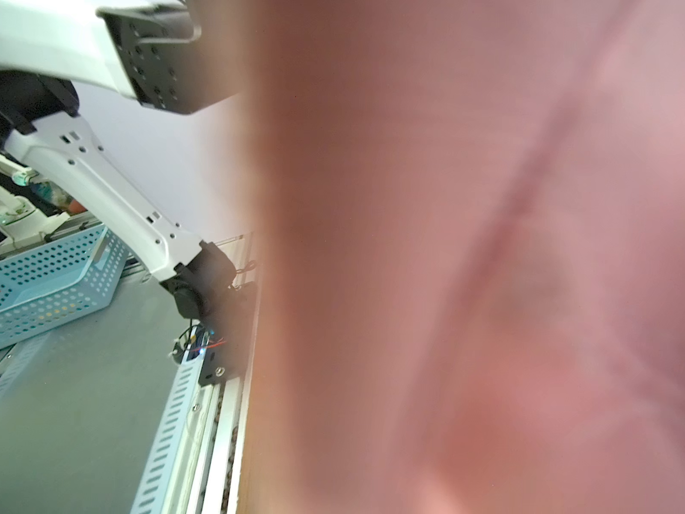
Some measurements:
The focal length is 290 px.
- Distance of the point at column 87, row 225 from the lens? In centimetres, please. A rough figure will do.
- 83 cm or so.
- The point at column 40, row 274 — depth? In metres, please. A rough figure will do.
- The point at column 40, row 274 sits about 0.83 m away.
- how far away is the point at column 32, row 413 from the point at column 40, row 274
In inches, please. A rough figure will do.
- It's about 17 in.
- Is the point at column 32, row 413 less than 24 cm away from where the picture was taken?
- no
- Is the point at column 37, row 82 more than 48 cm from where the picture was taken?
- no
